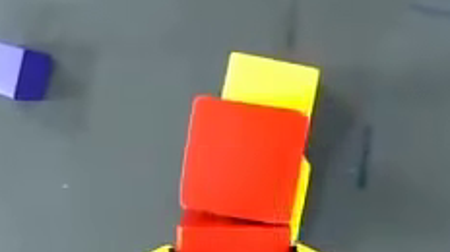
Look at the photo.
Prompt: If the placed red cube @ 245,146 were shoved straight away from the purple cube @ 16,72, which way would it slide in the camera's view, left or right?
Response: right

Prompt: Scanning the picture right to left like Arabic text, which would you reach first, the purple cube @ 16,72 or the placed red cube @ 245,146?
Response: the placed red cube

